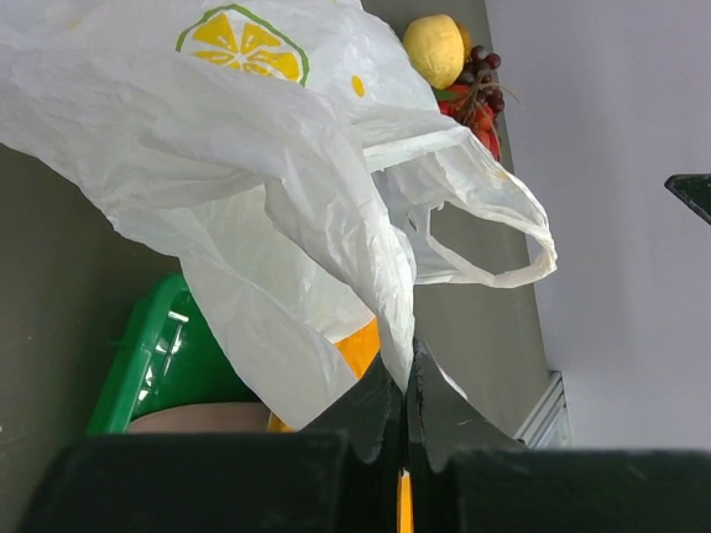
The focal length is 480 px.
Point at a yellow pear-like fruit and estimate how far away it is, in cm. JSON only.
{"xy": [433, 37], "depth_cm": 51.3}
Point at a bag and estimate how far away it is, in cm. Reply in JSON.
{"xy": [226, 121], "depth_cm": 12.1}
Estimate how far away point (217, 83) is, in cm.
12.1
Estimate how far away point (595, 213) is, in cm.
81.6
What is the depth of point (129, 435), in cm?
3.5
